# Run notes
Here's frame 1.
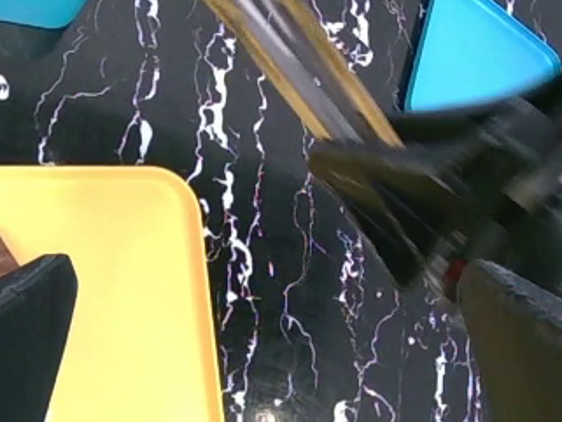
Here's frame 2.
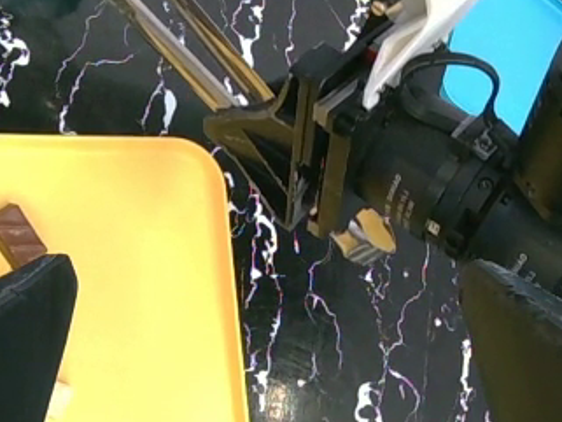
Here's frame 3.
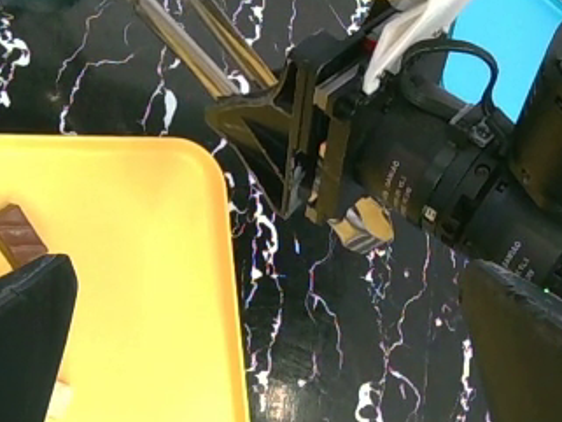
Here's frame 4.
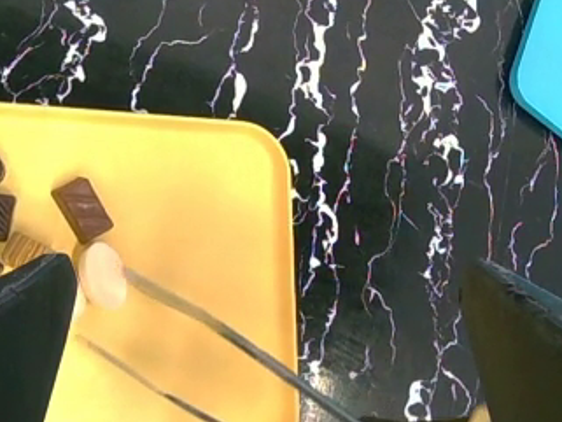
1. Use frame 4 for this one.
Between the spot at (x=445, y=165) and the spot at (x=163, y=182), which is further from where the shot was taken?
spot at (x=445, y=165)
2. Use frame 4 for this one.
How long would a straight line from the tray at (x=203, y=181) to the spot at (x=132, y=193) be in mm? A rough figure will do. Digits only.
47
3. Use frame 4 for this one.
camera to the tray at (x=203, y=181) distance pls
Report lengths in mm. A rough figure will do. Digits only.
438
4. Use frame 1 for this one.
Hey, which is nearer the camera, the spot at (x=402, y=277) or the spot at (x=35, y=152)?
spot at (x=402, y=277)
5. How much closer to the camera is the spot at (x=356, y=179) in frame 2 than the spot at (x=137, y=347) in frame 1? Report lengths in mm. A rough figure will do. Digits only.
149
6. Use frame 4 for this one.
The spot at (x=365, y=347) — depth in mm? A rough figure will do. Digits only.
484
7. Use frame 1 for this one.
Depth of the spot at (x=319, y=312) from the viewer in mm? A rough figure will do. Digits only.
526
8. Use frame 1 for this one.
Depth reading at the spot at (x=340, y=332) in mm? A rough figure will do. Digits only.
532
